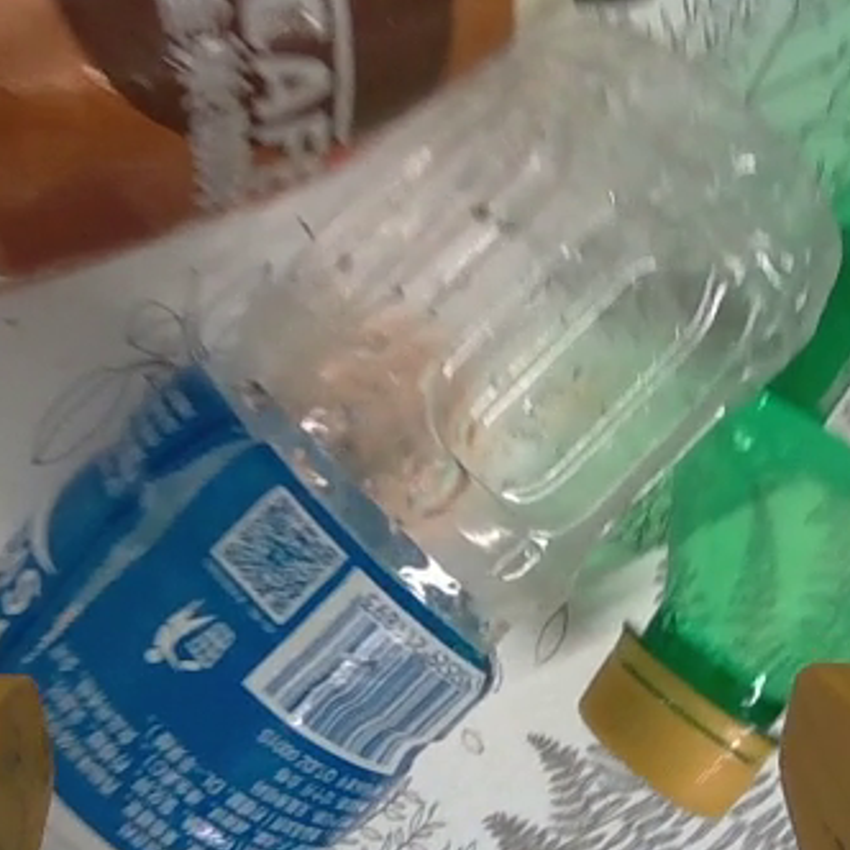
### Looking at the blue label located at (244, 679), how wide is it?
5.7 cm

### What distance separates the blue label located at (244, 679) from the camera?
11.6 cm

